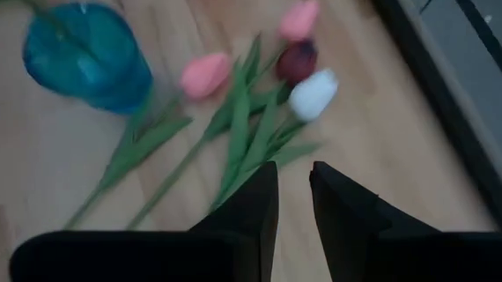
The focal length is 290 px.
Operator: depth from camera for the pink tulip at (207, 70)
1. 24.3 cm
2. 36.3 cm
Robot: 1
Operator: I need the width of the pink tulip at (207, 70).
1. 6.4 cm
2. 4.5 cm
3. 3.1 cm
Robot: 3
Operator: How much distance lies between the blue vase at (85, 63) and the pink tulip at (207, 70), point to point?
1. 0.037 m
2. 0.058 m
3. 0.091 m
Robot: 3
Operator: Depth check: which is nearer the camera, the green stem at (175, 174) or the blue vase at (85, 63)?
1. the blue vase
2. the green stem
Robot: 1
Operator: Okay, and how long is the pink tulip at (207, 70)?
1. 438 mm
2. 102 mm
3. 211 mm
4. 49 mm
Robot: 4
